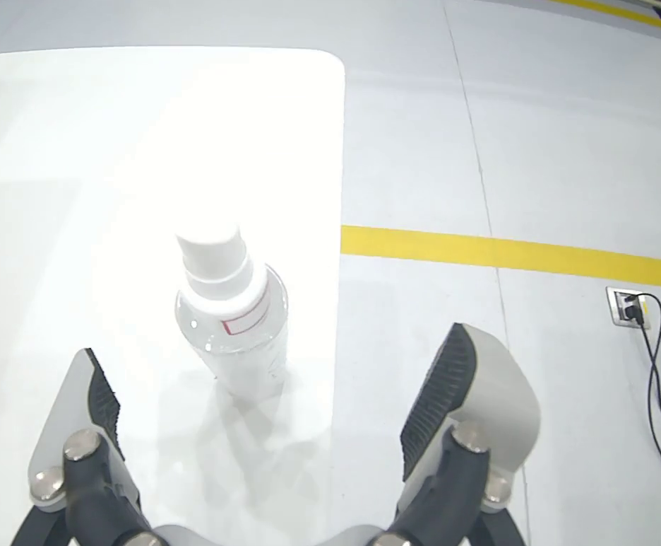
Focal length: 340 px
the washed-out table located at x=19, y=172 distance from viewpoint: 25 cm
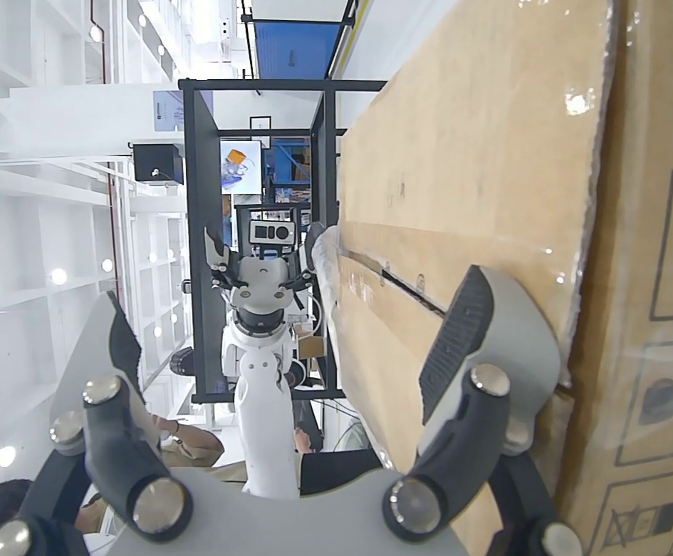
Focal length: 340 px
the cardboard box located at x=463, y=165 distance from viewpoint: 12 cm
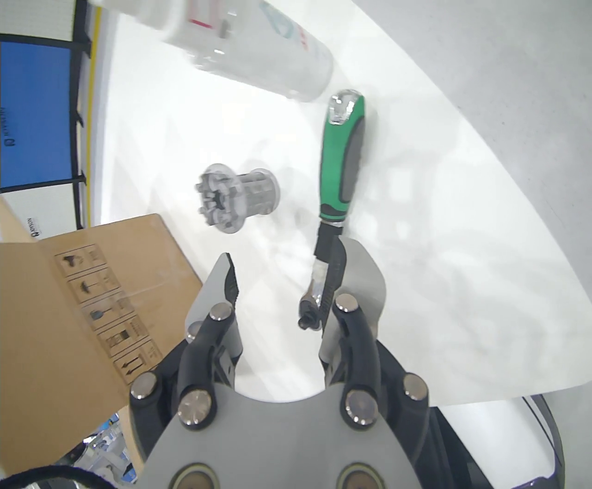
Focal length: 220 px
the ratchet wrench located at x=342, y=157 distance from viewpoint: 14 cm
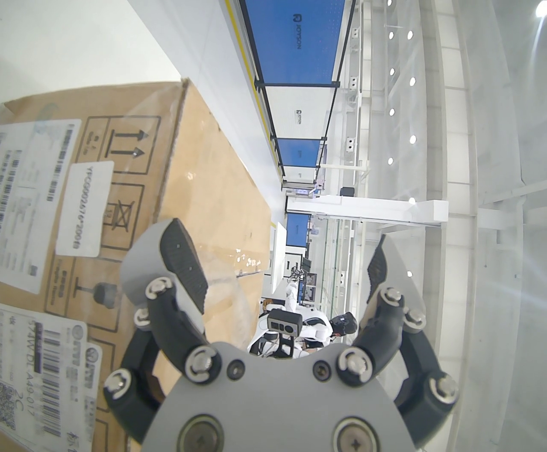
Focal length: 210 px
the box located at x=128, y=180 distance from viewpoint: 10 cm
